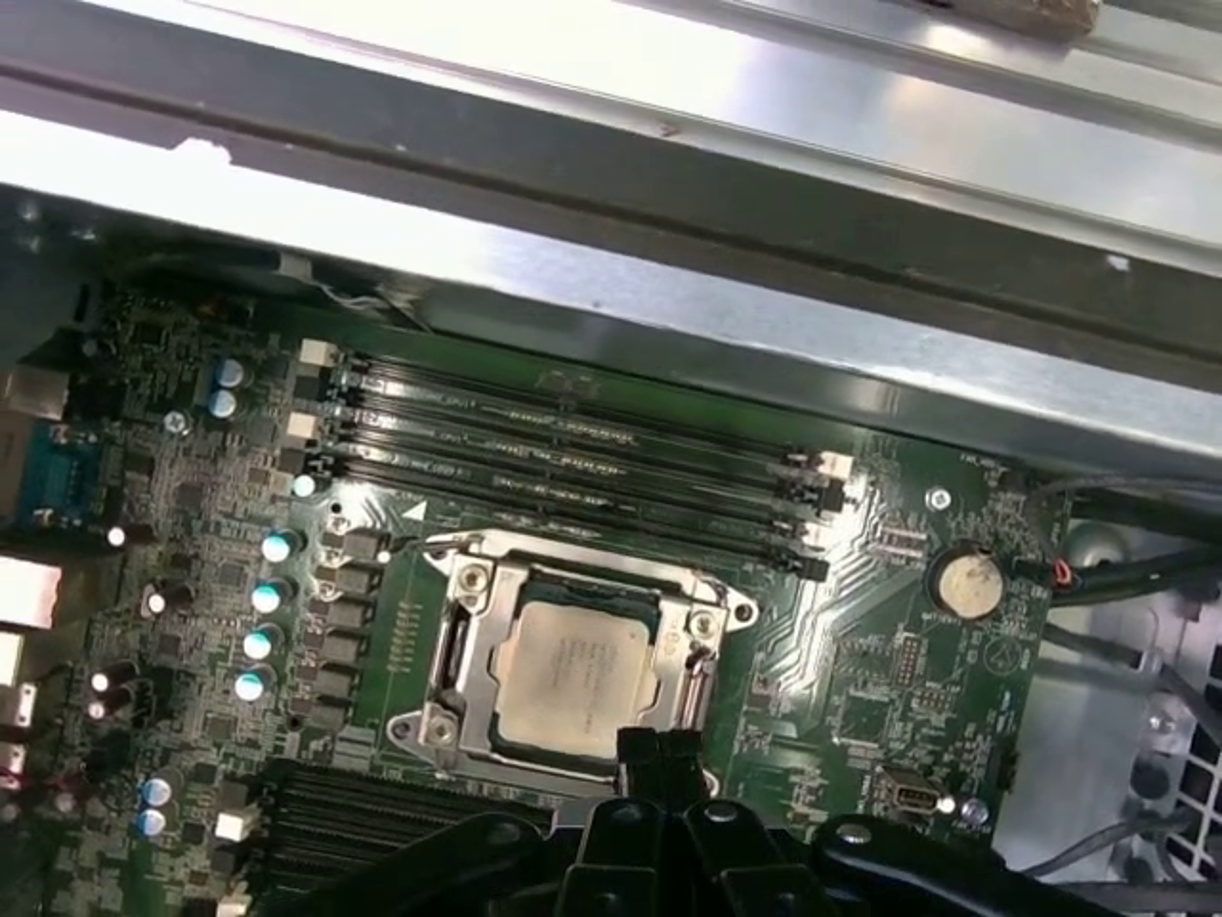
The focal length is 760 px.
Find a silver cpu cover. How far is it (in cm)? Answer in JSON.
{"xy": [569, 644], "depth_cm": 22.1}
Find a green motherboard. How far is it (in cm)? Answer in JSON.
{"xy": [363, 438], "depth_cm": 22.0}
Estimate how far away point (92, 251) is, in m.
0.17
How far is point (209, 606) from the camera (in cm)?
22.3
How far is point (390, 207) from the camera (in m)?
0.08
